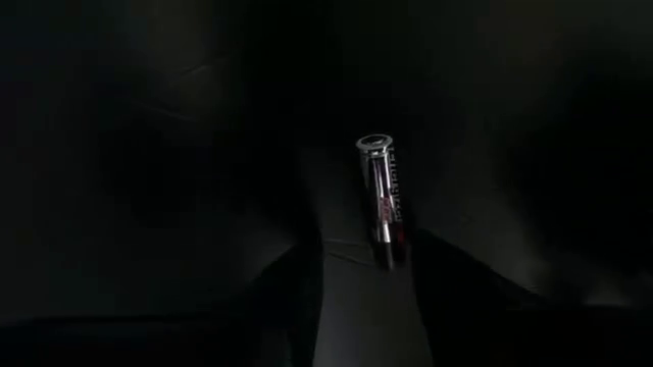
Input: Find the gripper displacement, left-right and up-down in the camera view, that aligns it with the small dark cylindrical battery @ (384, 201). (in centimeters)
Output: right: 0.6cm, then up: 1.7cm
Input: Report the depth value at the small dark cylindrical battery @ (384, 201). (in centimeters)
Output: 9.8cm
